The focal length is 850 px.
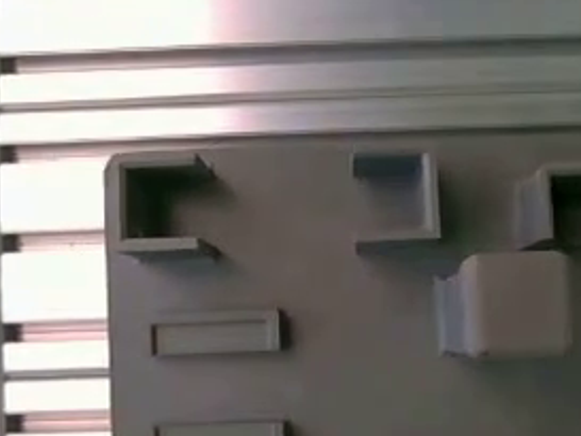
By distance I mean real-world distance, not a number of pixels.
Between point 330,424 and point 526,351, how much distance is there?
152 mm

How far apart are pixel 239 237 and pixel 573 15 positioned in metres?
0.176

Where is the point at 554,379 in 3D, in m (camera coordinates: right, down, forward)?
(0.113, 0.069, 0.351)

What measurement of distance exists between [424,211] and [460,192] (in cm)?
4.3

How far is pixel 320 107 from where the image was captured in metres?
0.375

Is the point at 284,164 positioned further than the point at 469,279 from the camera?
Yes

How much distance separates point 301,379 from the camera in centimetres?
35.6

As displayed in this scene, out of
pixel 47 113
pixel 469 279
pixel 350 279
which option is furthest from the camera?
pixel 47 113

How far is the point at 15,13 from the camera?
394 millimetres

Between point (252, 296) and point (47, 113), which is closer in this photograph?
point (252, 296)

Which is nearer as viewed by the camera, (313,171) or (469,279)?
(469,279)

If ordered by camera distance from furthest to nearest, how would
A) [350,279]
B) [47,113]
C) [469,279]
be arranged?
1. [47,113]
2. [350,279]
3. [469,279]

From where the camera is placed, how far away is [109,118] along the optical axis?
1.260 feet

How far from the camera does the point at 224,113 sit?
0.379 metres

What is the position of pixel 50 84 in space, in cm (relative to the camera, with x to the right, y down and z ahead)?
(-10.7, -5.9, 38.9)

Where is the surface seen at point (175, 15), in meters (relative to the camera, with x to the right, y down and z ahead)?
(-0.050, -0.089, 0.387)

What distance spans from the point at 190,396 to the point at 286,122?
12.6 centimetres

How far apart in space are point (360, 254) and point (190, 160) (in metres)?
0.082

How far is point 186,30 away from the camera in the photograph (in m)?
0.386

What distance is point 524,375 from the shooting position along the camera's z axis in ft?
1.153

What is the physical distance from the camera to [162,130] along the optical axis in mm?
381

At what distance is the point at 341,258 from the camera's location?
36.1 centimetres

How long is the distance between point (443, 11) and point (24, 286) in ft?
0.725
